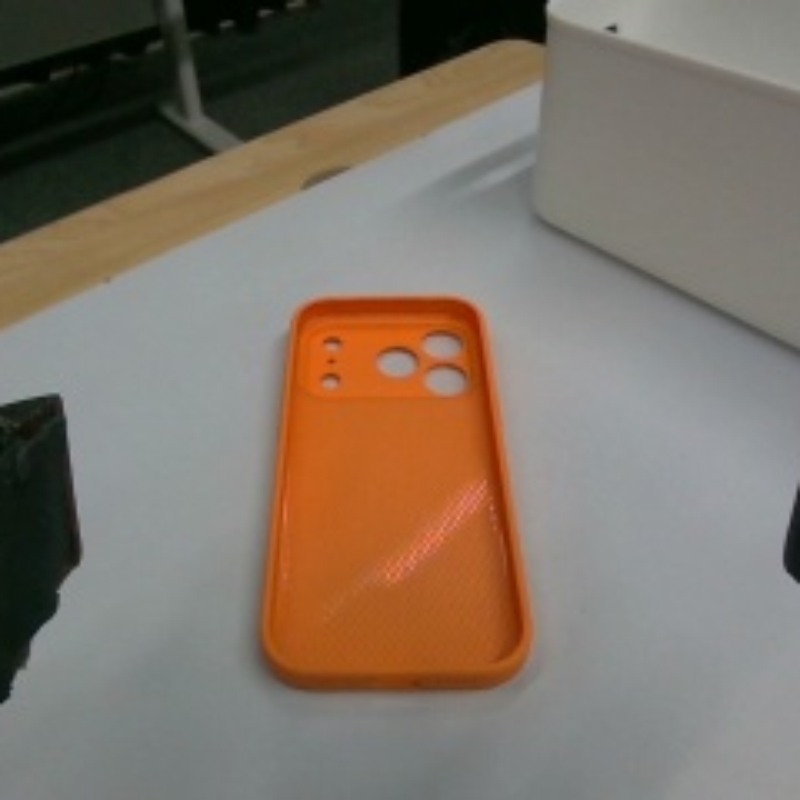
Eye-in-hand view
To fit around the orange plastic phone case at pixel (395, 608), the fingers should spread 7.5 cm.
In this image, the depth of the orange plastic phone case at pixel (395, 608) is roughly 21.1 cm.
